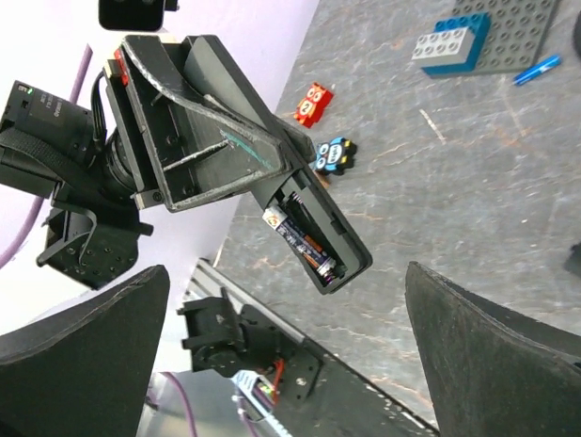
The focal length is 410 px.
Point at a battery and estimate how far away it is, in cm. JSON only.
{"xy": [301, 242], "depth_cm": 20.0}
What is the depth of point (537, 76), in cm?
42.1
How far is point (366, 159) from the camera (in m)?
0.571
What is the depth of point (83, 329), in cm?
8.8
